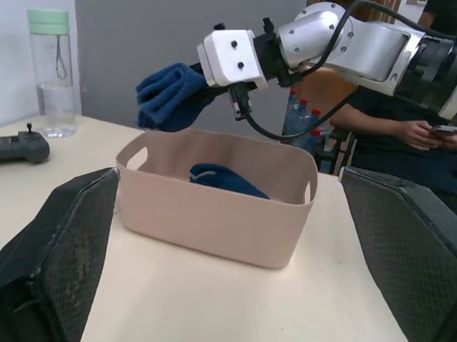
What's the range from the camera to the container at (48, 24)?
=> 58.9 centimeters
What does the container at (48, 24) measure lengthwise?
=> 24.5 centimeters
